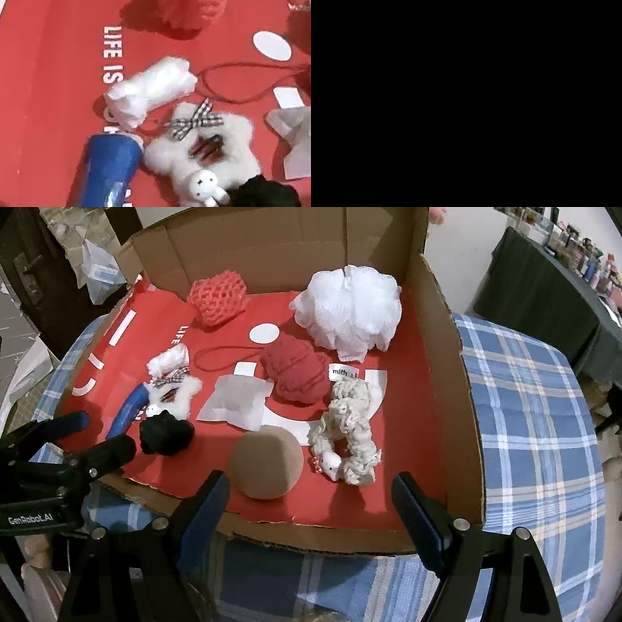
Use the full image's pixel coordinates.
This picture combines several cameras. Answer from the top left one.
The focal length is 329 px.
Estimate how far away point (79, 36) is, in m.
0.217
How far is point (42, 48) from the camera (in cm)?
19.2
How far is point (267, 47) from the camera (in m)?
0.234
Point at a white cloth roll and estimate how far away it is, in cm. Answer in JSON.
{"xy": [151, 89], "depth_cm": 17.7}
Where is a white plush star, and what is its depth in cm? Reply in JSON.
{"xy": [201, 152], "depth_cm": 16.9}
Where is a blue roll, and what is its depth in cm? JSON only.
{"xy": [100, 204], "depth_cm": 14.6}
